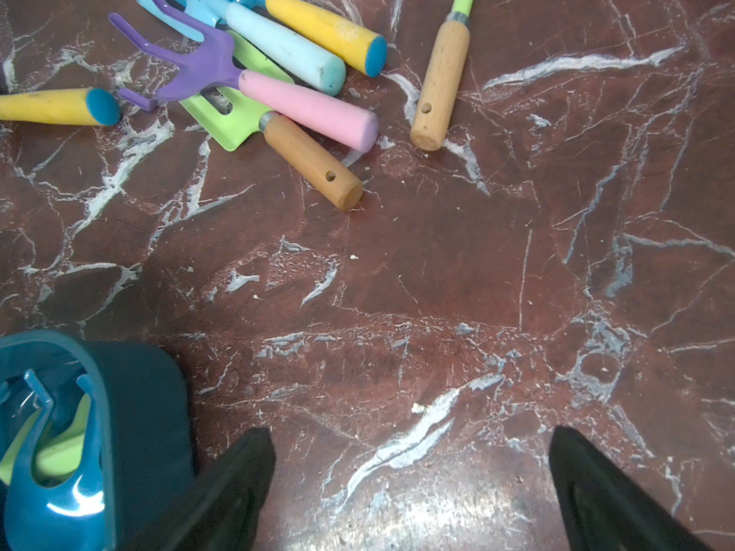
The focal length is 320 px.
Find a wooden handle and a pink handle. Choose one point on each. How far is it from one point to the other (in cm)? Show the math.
Wooden handle: pixel (289, 139), depth ≈ 22.0 cm
Pink handle: pixel (333, 117), depth ≈ 21.5 cm
Offset in the image plane ≈ 3.4 cm
Depth offset = 22.0 - 21.5 = 0.5 cm
Total distance = √(offset in the image plane² + depth offset²) = √(3.4² + 0.5²) = 3.4 cm
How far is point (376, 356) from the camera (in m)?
0.211
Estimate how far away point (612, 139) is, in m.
0.212
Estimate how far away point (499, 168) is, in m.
0.219
